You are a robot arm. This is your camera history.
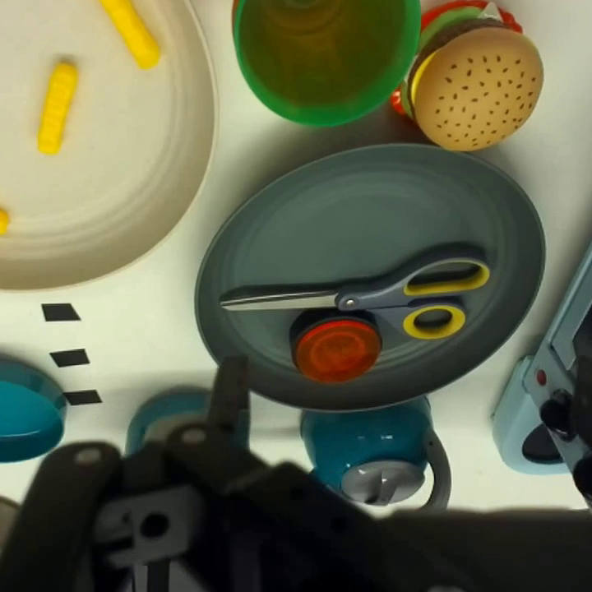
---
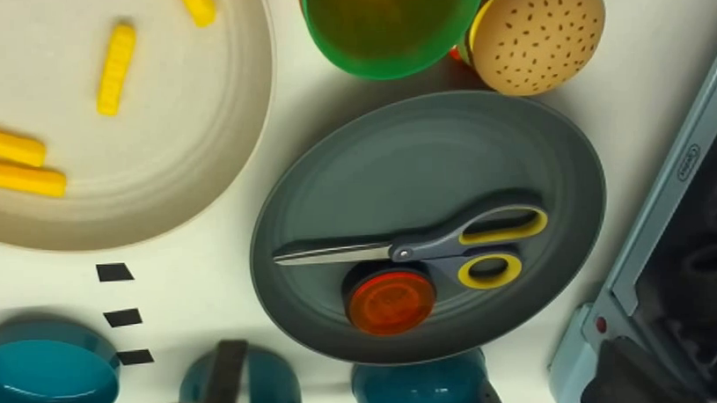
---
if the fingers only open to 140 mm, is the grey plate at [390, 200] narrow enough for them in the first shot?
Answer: No
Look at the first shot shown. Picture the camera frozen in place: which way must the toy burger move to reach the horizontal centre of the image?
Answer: Left
